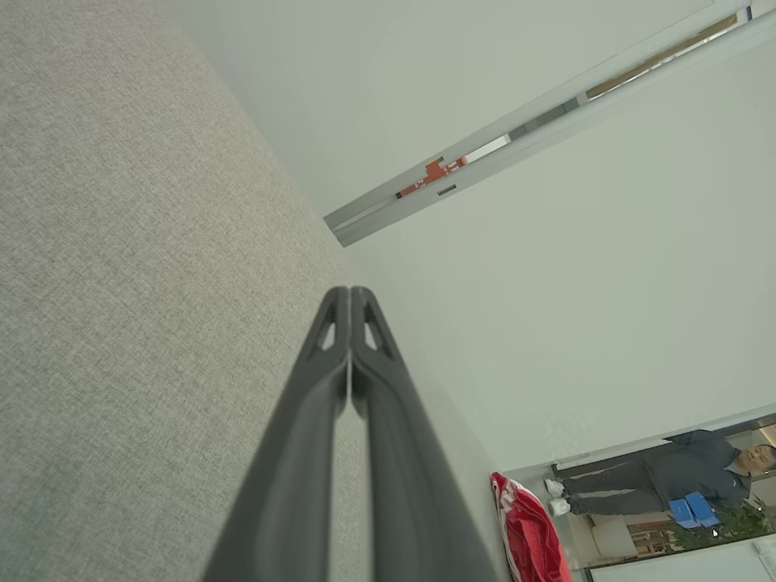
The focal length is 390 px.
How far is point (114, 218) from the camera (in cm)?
20.6
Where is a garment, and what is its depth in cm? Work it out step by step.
Pixel: (530, 534)
Edges: (503, 535), (552, 522)
Span in pixels = sqrt((552 - 503)^2 + (535 - 522)^2) = 51 px
Real span ≈ 6.7 cm
Depth = focal length * real span / span in pixels = 390 * 6.7 / 51 = 51.2 cm
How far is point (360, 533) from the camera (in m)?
0.268
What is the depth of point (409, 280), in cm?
86.2
